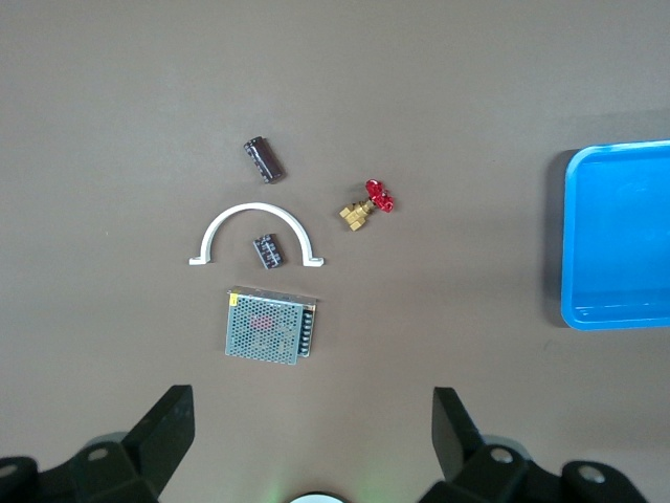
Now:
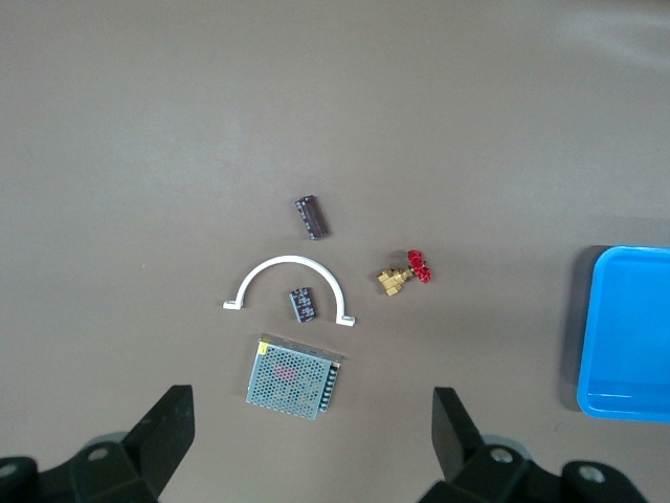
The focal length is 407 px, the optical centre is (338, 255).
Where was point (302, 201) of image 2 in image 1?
[249, 144]
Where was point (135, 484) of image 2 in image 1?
on the gripper
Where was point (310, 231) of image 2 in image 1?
[263, 174]
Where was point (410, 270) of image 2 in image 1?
[371, 201]
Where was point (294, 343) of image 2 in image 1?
[266, 291]
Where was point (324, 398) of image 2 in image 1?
[302, 343]
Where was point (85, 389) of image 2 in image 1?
[73, 361]
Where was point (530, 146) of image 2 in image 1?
[484, 50]
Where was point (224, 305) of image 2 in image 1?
[190, 262]
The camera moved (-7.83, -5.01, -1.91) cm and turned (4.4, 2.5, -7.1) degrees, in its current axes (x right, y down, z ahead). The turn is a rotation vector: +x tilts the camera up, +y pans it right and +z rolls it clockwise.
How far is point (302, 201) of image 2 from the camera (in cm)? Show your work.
Same point in image 1: (249, 144)
Lens distortion: small
With the camera's turn undone = (249, 144) rotated by (-4.4, -2.5, 7.1) degrees = (245, 165)
Parallax in x = 245 − 302 = -57 px
Pixels from centre = 245 − 338 = -93 px
Depth = (focal length × move right − pixels from centre × move ahead) / parallax = (407 × (-7.83) − (-93) × (-1.91)) / (-57) = (-3186.81 − 177.63) / (-57) = -3364.44 / (-57) = 59.0 cm
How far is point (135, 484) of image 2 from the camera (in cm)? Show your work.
Same point in image 1: it moves with the camera, so can't triangulate
Estimated depth ≈ 8.6 cm
